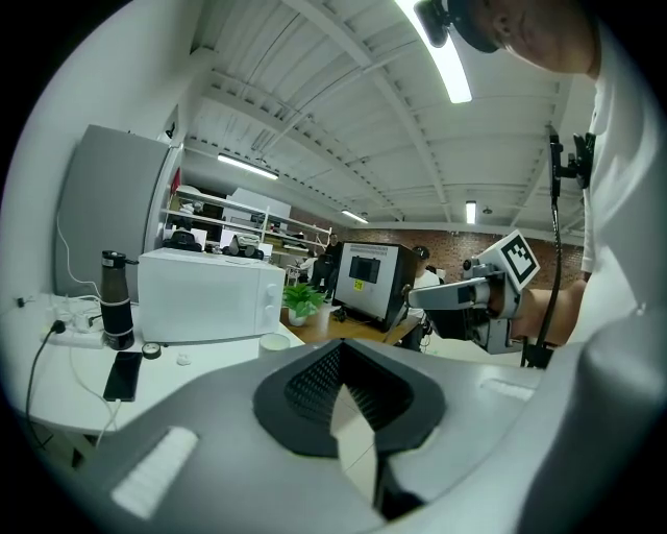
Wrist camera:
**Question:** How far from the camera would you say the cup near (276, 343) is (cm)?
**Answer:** Along the camera's viewing axis, the cup near (276, 343) is 38.0 cm out.

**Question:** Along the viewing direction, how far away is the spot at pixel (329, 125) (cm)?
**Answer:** The spot at pixel (329, 125) appears at a camera distance of 183.4 cm.

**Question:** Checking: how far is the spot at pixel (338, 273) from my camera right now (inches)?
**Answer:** The camera sees the spot at pixel (338, 273) at a depth of 42.2 in.

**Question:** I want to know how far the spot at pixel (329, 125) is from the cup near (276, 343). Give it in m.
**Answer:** The direct distance between the spot at pixel (329, 125) and the cup near (276, 343) works out to 2.673 m.

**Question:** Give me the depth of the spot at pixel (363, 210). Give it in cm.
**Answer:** The spot at pixel (363, 210) lies at roughly 496.0 cm from the camera.

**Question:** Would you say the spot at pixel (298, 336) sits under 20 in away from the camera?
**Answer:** no

